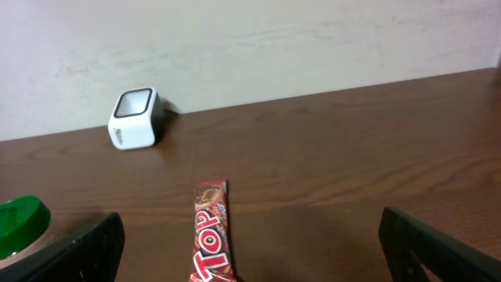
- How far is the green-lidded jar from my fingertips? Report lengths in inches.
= 10.4
